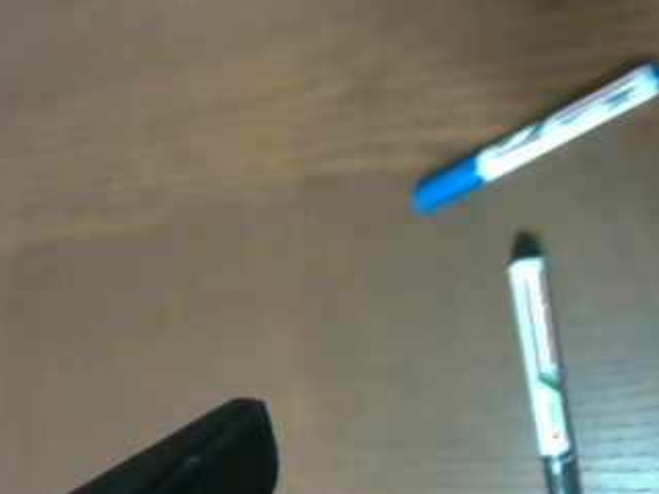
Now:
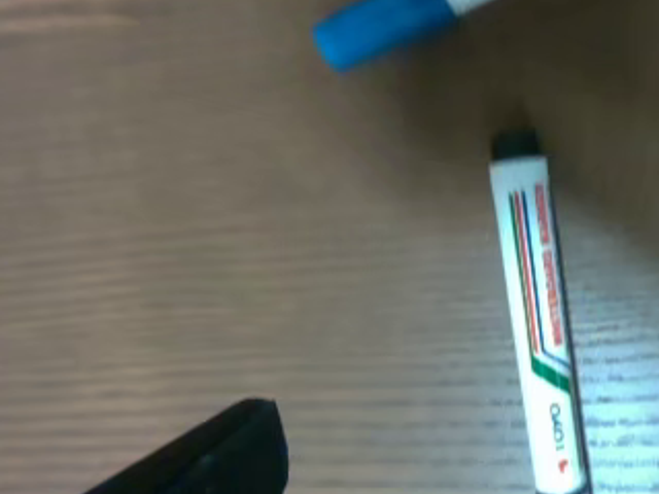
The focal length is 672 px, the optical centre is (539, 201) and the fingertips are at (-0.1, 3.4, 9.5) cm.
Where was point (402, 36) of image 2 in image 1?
[457, 194]
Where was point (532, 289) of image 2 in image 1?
[536, 332]
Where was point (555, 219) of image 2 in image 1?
[551, 291]
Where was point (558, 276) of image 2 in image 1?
[552, 323]
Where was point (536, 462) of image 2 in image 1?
[541, 437]
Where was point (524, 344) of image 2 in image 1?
[533, 366]
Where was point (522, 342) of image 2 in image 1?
[531, 365]
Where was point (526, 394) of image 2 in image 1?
[534, 396]
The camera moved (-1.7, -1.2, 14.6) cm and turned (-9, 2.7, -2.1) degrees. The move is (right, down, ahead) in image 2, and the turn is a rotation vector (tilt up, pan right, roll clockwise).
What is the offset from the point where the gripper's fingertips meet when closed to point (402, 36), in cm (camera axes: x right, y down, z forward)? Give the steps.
Same point in image 1: (457, 194)
Lens distortion: small
Without the rotation = (457, 194) rotated by (9, -2.7, 2.1) degrees = (425, 83)
Parallax in y = 83 - 36 = 47 px
Pixels from centre = 83 - 201 = -118 px
Depth = (focal length * move down - pixels from centre * move ahead) / parallax = (672 * (-1.2) - (-118) * 14.6) / 47 = (-806.4 - (-1722.8)) / 47 = 916.4 / 47 = 19.5 cm
Right of the camera = (x - centre x) * depth / focal length = (402 - 539) * 19.5 / 672 = -4.0 cm
Down from the camera = (y - centre y) * depth / focal length = (36 - 201) * 19.5 / 672 = -4.8 cm
From the fingertips = (right, down, depth) - fingertips = (-4.0, -4.8, 19.5) - (-0.1, 3.4, 9.5) = (-3.9, -8.2, 10.0) cm
Between the fingers? no
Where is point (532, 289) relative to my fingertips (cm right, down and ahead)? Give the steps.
Same point in image 1: (536, 332)
Lens distortion: small
Without the rotation = (536, 332) rotated by (9, -2.7, 2.1) degrees = (502, 224)
Parallax in y = 224 - 289 = -65 px
Pixels from centre = 224 - 201 = 23 px
Depth = (focal length * move down - pixels from centre * move ahead) / parallax = (672 * (-1.2) - 23 * 14.6) / (-65) = (-806.4 - 335.8) / (-65) = -1142.2 / (-65) = 17.6 cm
Right of the camera = (x - centre x) * depth / focal length = (532 - 539) * 17.6 / 672 = -0.2 cm
Down from the camera = (y - centre y) * depth / focal length = (289 - 201) * 17.6 / 672 = 2.3 cm
From the fingertips = (right, down, depth) - fingertips = (-0.2, 2.3, 17.6) - (-0.1, 3.4, 9.5) = (-0.1, -1.1, 8.1) cm
Between the fingers? no
